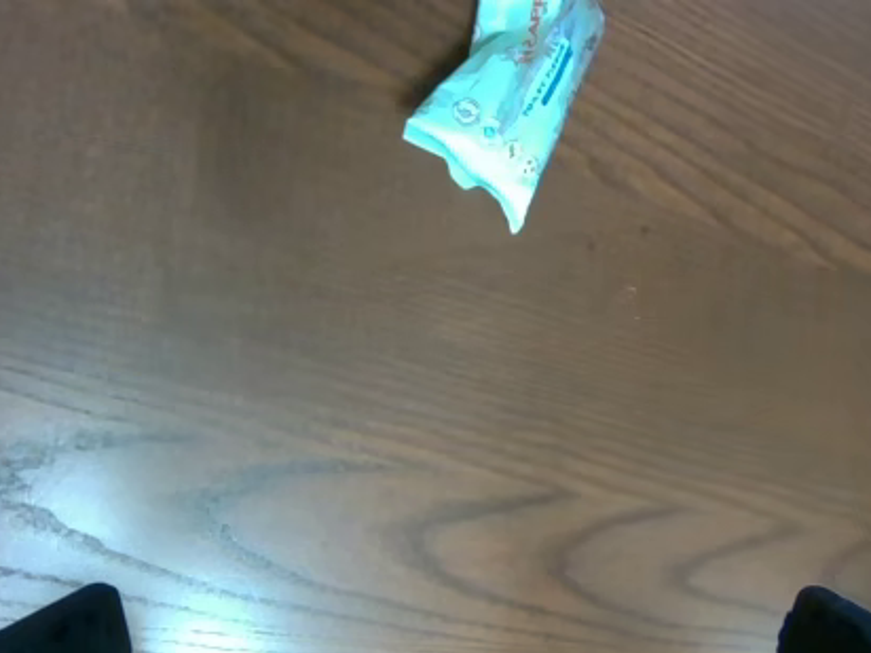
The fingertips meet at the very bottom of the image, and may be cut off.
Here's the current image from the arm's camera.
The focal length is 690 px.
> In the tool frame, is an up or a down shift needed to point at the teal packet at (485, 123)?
up
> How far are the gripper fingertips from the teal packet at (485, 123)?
288 mm
